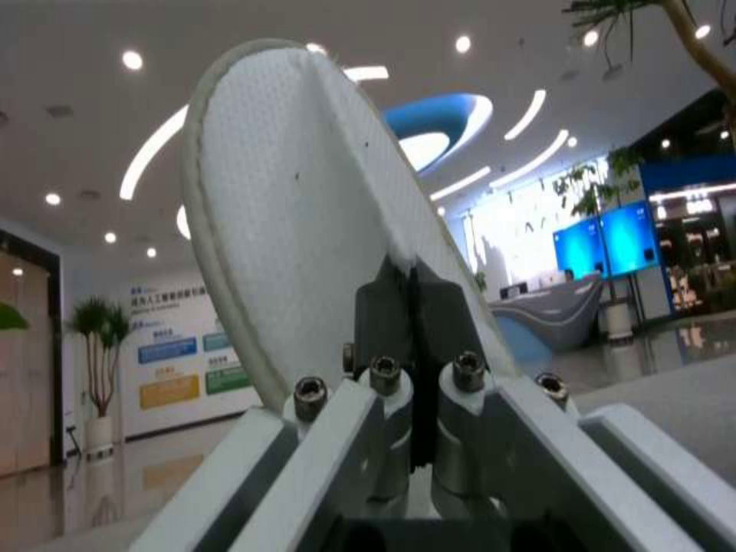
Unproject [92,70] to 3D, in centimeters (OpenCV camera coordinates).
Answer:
(-245.7, -134.9, 320.9)

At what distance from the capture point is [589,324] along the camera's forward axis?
4.80m

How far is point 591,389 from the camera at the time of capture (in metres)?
2.88

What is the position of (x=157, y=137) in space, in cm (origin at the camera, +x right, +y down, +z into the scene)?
(-224.4, -108.4, 383.9)

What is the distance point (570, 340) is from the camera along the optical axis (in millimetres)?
4697

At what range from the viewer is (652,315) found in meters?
4.99

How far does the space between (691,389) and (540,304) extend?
237.2 centimetres

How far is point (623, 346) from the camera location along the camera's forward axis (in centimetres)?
434.7

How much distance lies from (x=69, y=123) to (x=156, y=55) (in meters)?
1.29

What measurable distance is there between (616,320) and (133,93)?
576.3cm

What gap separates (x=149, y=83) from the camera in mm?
3365

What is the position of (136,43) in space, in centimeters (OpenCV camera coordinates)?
(-196.0, -145.0, 303.8)

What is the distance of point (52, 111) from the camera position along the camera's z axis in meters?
3.47

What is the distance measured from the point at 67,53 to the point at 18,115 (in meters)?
0.90

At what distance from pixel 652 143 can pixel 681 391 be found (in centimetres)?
415.1

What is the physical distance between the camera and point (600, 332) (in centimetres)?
486.2

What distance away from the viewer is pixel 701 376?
2.65 m
